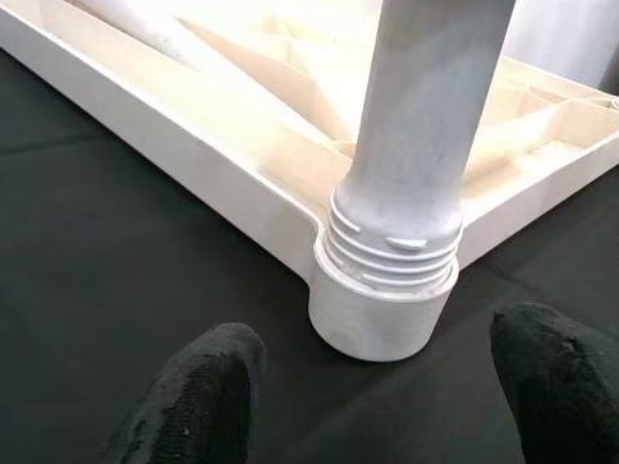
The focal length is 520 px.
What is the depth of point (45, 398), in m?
0.163
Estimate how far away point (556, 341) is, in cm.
7.6
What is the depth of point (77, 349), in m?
0.180
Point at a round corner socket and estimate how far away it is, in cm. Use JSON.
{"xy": [367, 322], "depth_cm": 18.3}
